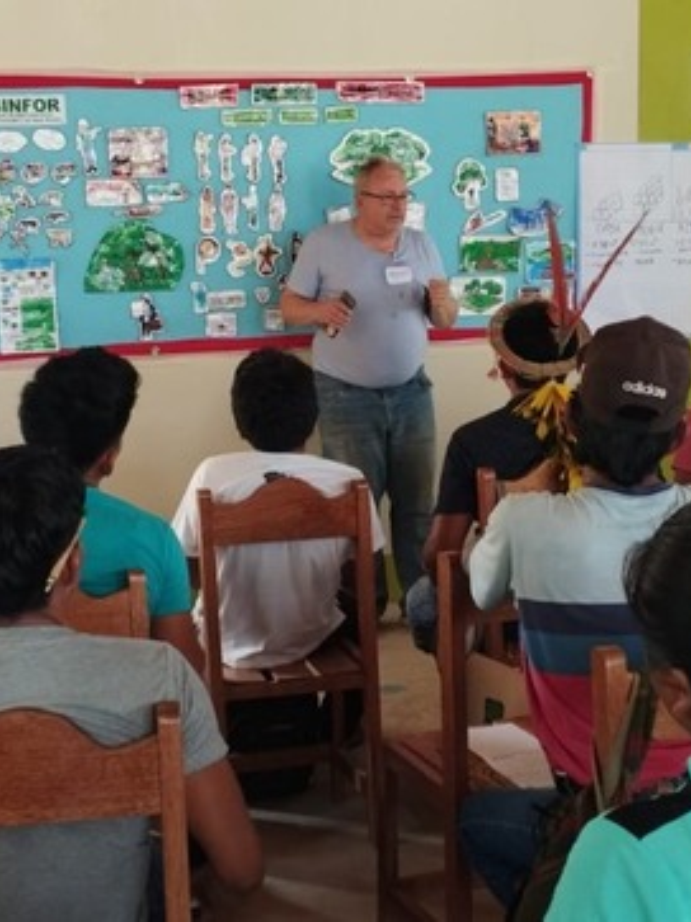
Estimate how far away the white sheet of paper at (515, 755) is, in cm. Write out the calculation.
Edges: (473, 726), (551, 787)
Physical size ≈ 17.9 cm
Size in pixels = √((551 - 473)² + (787 - 726)²) = 99 px
Focal length ≈ 1420 px
Distance = focal length × physical size / size in pixels = 1420 × 17.9 / 99 = 256.7 cm
